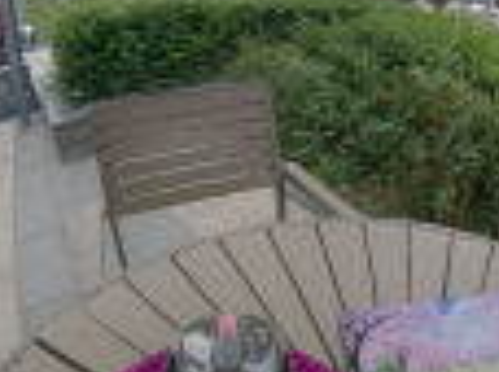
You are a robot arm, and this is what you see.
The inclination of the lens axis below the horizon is 27°.
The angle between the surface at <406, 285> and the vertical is 90°.
